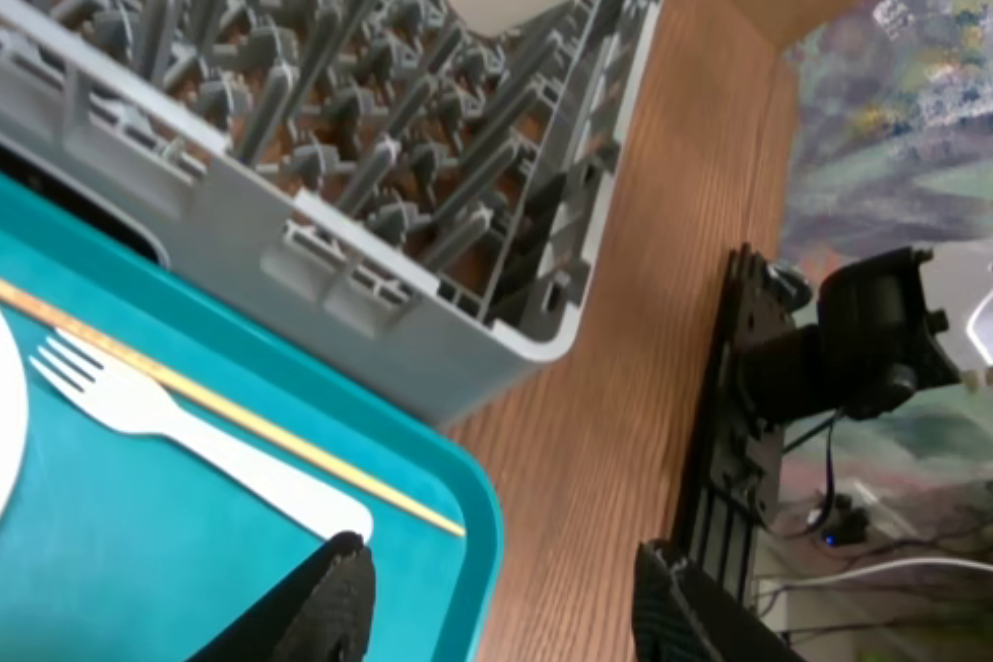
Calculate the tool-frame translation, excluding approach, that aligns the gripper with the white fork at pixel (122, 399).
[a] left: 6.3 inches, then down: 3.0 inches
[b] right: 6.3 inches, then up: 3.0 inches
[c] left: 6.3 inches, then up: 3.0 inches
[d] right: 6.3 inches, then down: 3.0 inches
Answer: a
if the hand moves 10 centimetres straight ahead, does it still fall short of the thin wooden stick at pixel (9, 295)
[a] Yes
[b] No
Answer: a
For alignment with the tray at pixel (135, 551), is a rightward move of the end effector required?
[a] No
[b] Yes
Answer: a
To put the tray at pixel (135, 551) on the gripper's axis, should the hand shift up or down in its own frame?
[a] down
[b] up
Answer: a
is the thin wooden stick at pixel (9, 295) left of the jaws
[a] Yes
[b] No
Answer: a
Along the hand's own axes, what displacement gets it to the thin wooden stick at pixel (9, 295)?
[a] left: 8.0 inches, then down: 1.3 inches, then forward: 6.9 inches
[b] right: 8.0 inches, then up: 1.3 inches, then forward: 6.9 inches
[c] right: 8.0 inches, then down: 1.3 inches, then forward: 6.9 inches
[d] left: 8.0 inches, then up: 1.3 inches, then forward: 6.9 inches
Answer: a
